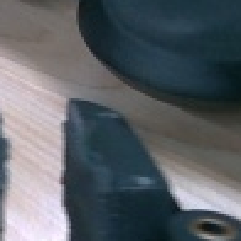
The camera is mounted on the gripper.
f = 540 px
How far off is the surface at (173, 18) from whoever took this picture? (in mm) Approx. 178 millimetres.
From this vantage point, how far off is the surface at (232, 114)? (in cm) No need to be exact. Approx. 20 centimetres.
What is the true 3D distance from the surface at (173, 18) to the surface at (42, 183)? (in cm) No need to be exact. Approx. 7 centimetres.
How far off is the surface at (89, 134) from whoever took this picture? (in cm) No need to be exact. Approx. 9 centimetres.
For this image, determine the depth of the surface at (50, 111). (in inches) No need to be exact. Approx. 8 inches.
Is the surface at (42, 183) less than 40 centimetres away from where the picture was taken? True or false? True.
